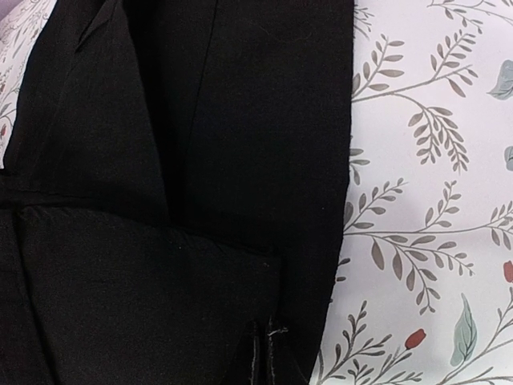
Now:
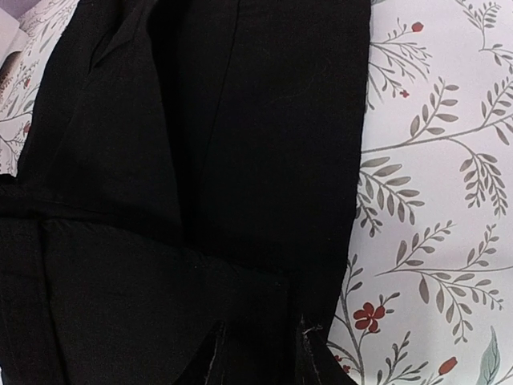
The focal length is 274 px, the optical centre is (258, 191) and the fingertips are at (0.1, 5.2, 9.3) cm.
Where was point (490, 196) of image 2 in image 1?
[447, 151]
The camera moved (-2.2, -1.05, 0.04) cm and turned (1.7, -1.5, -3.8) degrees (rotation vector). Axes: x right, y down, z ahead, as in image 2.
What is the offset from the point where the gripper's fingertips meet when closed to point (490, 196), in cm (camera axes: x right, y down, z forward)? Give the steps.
In image 1: (447, 151)
Lens distortion: too large to triangulate
Estimated depth ≈ 8.9 cm
Right of the camera ≈ 10.1 cm
Down from the camera ≈ 0.2 cm
Offset = (right, down, depth) − fingertips = (10.1, 0.2, 8.9) − (0.1, 5.2, 9.3) = (10.0, -5.0, -0.4) cm
Between the fingers? no
